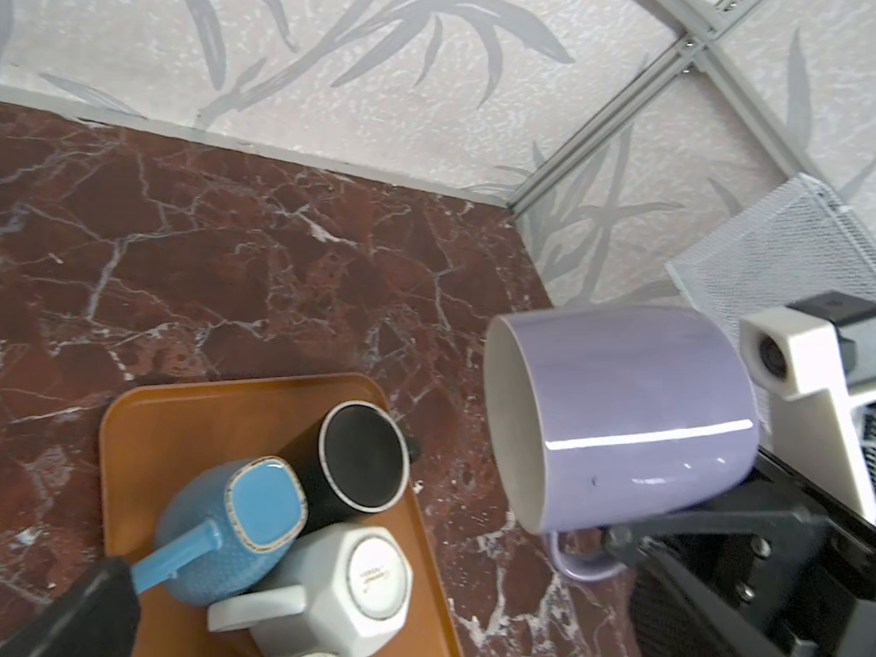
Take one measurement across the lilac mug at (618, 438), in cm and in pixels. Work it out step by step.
Physical span: about 11.2 cm
Opposite edges: (494, 454), (756, 422)
Span in the image = sqrt((756 - 494)^2 + (454 - 422)^2) = 264 px
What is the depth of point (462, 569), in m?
0.52
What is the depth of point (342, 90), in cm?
66.1
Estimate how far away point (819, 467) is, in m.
0.23
